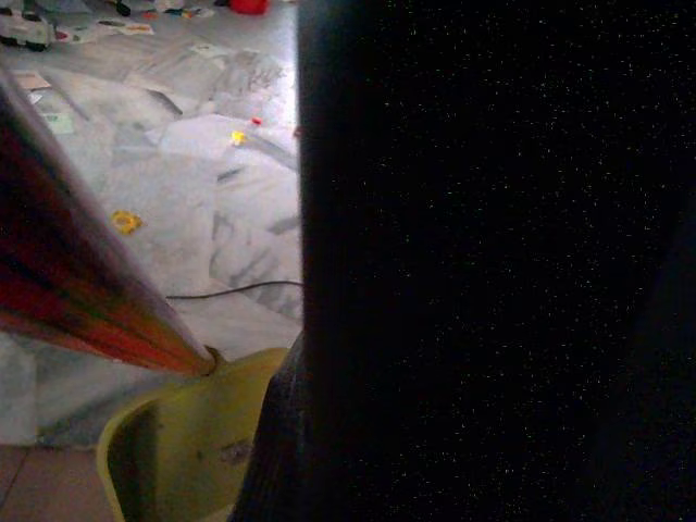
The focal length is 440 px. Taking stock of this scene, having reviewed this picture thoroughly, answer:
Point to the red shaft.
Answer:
(76, 283)

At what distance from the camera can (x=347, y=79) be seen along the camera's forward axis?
0.054 meters

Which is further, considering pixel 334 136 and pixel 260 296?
pixel 260 296

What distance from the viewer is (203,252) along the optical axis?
1.080 meters

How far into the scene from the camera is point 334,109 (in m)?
0.055

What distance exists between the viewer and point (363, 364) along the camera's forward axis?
0.061 m

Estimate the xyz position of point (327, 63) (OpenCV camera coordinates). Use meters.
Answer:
(-0.003, -0.024, 0.054)

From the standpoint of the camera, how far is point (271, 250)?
111.8cm

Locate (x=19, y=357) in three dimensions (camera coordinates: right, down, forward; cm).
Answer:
(-60.7, 18.2, 81.2)

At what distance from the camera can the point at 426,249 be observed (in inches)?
2.28

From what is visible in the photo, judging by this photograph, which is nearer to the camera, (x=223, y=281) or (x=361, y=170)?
(x=361, y=170)

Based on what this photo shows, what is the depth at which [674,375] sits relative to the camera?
0.058 metres

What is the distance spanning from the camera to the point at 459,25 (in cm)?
5.3

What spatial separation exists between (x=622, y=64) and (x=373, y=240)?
36 millimetres

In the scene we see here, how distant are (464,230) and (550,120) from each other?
1.7 cm

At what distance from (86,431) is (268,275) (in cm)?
46.9
